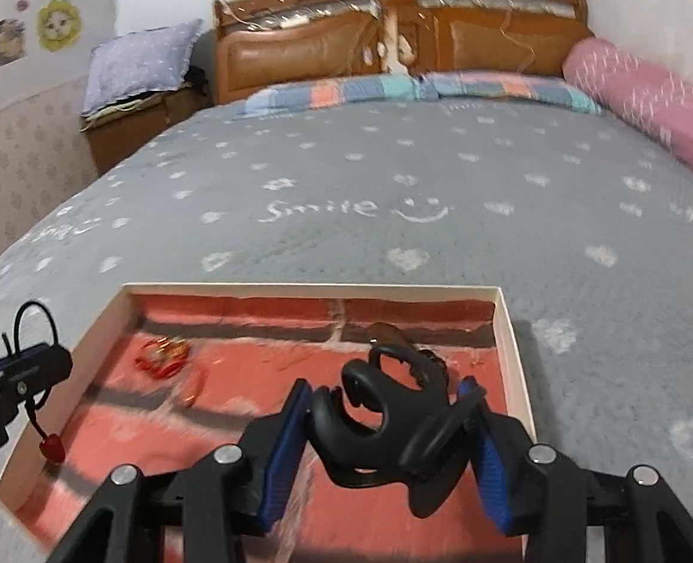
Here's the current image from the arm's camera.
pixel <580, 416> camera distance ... 0.184 metres
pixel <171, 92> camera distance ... 1.377 metres
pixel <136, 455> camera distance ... 0.197 metres
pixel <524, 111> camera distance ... 0.910 metres
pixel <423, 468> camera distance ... 0.083 metres
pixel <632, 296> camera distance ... 0.257 metres
